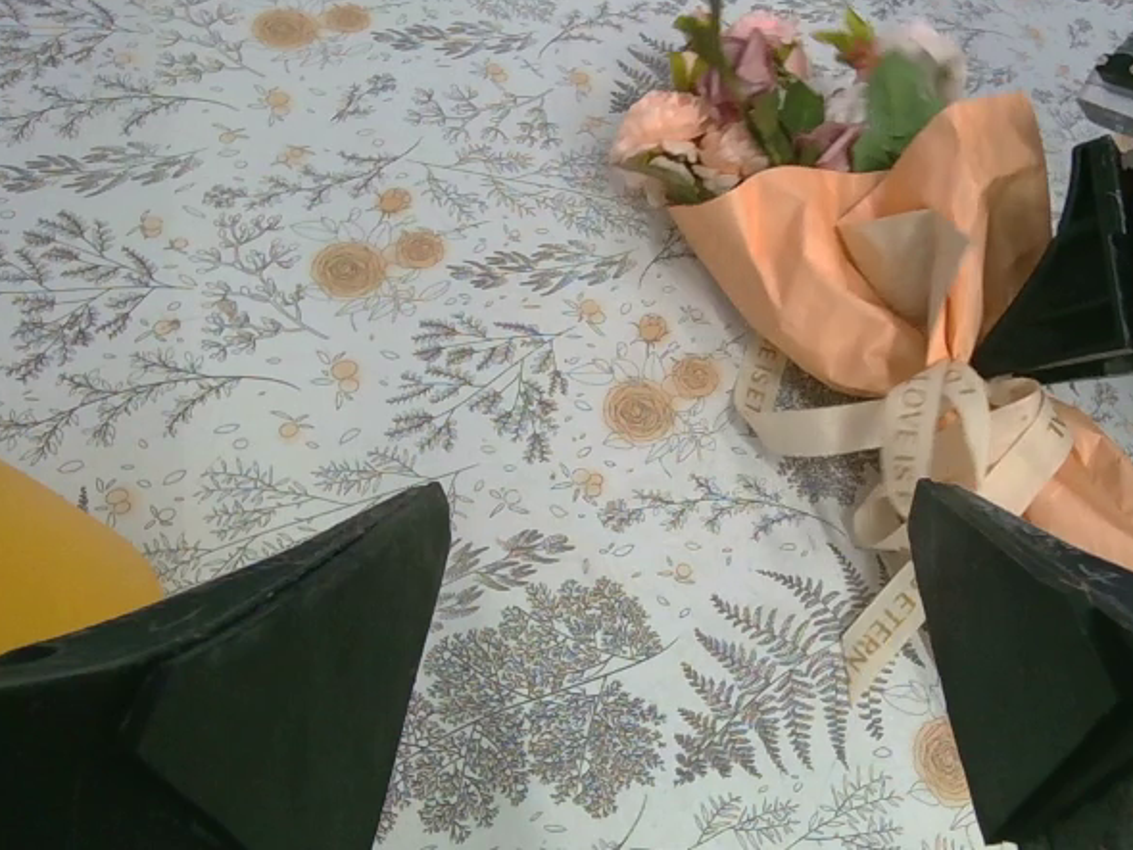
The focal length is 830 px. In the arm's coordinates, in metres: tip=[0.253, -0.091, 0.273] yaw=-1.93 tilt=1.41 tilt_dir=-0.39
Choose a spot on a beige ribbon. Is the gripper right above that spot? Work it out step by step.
Beige ribbon: pixel (964, 432)
Spot straight below the gripper: (565, 729)
Gap right in the image ≈ 0.169 m
Gap up in the image ≈ 0.123 m
Image right, in the arm's axes = (cos(yaw), sin(yaw)) = (cos(-1.93), sin(-1.93)) = (-0.352, -0.936)
Image up, in the arm's axes = (-sin(yaw), cos(yaw)) = (0.936, -0.352)
Move = gap right * image right + gap up * image up = 0.169 * (-0.352, -0.936) + 0.123 * (0.936, -0.352) = (0.056, -0.201) m
Target = tip + move = (0.253, -0.091) + (0.056, -0.201) = (0.309, -0.292) m
Distance to move = sqrt(0.056^2 + (-0.201)^2) = 0.209 m
Lined up (within 0.02 m)? 0.209 >= 0.02, so no
